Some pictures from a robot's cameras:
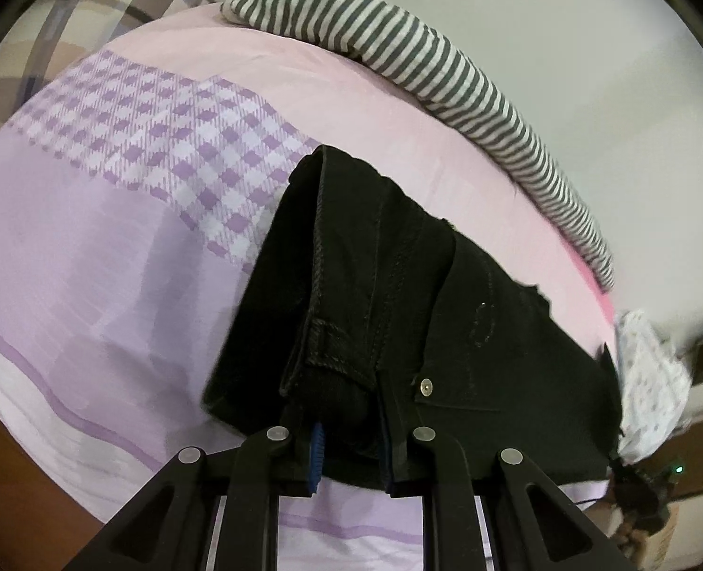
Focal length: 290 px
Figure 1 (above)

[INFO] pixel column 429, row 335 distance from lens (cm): 16
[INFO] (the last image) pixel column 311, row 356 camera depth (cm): 9
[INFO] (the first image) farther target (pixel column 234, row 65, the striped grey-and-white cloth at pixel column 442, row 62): striped grey-and-white cloth at pixel column 442, row 62
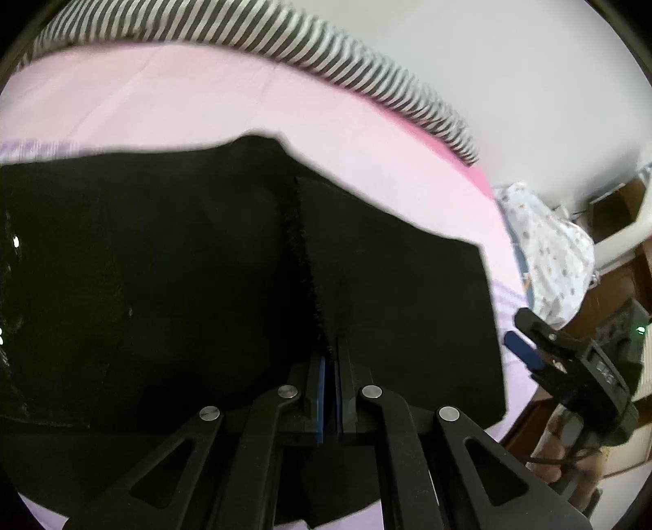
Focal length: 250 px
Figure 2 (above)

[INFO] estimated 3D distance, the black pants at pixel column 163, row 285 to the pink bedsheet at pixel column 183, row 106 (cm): 17
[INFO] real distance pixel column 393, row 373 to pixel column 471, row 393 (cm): 10
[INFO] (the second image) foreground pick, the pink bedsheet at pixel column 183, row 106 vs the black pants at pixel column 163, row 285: black pants
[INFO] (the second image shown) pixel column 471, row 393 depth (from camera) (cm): 18
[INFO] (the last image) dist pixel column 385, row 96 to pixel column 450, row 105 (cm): 28
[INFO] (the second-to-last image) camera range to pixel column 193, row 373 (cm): 13
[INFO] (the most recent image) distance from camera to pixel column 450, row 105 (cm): 47
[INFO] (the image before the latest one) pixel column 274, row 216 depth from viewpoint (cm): 18
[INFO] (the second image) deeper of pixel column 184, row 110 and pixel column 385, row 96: pixel column 385, row 96
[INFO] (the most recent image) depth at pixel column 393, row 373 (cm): 16
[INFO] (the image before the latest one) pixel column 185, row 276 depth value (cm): 14
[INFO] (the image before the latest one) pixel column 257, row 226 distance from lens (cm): 18
